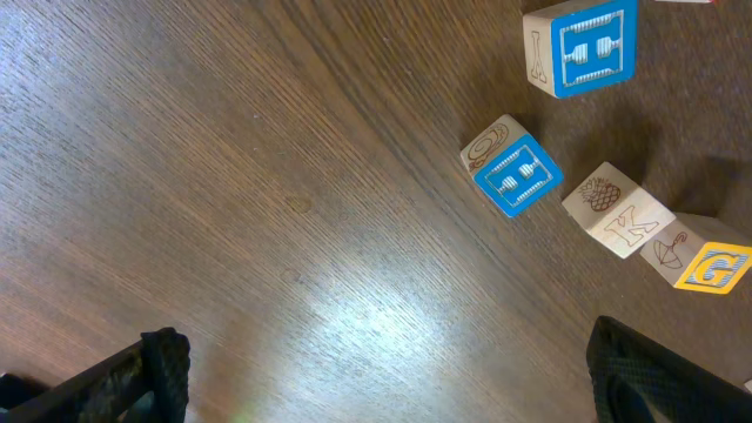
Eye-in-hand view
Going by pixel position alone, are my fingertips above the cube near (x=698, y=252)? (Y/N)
N.
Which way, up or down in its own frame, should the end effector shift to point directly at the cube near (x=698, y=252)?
Down.
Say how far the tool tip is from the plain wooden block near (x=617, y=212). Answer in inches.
5.5 inches.
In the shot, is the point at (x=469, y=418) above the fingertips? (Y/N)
N.
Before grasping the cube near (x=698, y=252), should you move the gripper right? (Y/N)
Y.
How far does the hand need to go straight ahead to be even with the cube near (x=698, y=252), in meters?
0.089 meters.
